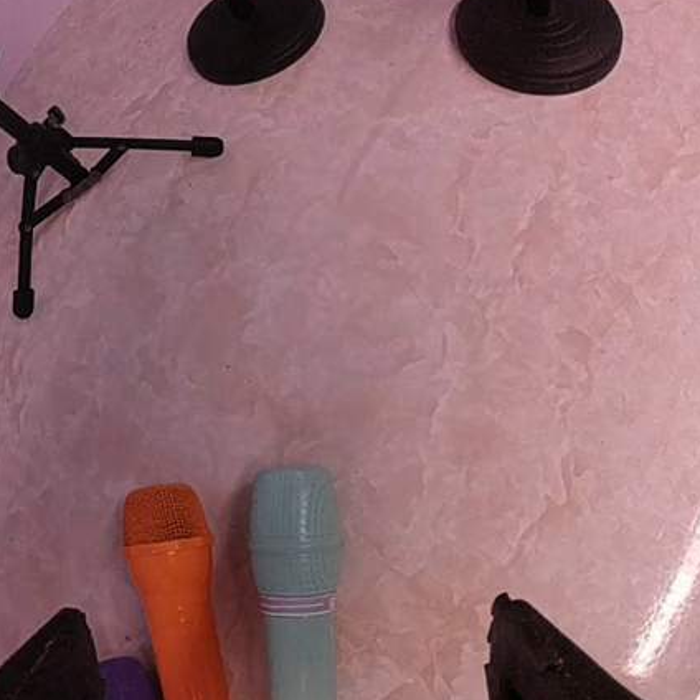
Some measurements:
**Which sits nearest the claw tips: the mint-green plastic microphone located at (296, 534) or the stand located at (539, 30)?**
The mint-green plastic microphone.

**How far are the gripper fingertips from the orange plastic microphone located at (169, 539)? Roughly is fine.**
About 19 cm.

